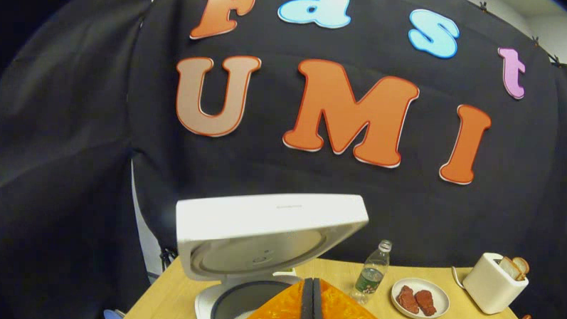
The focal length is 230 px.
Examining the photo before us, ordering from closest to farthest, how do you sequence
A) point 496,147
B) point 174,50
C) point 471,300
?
1. point 471,300
2. point 496,147
3. point 174,50

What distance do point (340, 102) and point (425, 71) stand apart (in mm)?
304

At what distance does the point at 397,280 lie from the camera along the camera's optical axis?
545mm

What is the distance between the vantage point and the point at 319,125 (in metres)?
0.612

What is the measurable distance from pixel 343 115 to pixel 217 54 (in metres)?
0.444

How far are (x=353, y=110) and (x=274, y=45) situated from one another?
318 mm

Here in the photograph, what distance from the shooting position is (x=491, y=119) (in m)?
0.519

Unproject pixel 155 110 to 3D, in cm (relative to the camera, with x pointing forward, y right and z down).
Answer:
(71.7, -46.5, -21.6)

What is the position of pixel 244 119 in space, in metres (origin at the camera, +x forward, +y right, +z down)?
(0.639, -0.113, -0.132)

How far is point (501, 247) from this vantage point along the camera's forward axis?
21.32 inches

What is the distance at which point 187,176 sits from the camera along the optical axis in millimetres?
727

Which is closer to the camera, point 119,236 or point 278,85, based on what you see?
point 278,85

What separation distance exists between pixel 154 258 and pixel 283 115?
3.139 feet

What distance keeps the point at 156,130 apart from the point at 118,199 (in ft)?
1.074

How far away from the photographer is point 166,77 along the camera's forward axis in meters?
0.692

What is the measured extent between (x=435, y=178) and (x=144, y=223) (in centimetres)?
115.0

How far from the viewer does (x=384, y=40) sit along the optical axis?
551 millimetres

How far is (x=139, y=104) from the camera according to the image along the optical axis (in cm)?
70.6

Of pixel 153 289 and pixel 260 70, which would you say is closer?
pixel 153 289

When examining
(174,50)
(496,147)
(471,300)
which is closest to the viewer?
(471,300)

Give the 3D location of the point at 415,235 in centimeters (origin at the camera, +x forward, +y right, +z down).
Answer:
(62.0, 43.6, 27.7)

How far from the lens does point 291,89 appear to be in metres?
0.607

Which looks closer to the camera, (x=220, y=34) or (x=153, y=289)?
(x=153, y=289)
